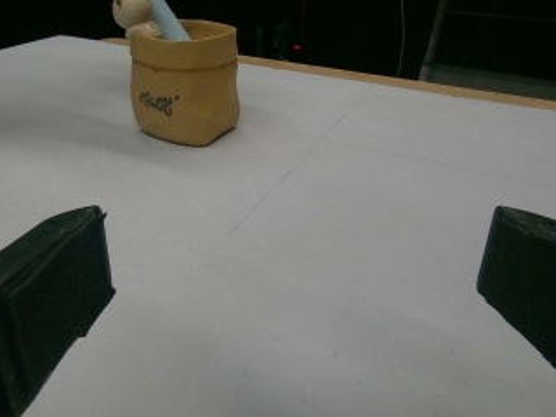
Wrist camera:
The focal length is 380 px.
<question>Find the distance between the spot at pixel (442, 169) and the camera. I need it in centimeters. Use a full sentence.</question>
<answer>The distance between the lens and the spot at pixel (442, 169) is 26.6 cm.</answer>
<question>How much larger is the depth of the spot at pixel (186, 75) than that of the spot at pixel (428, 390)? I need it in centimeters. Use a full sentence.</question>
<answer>The difference in camera distance, the spot at pixel (186, 75) minus the spot at pixel (428, 390), is 11.7 cm.</answer>
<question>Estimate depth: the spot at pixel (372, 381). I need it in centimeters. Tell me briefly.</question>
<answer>The spot at pixel (372, 381) sits 14.1 cm from the camera.</answer>
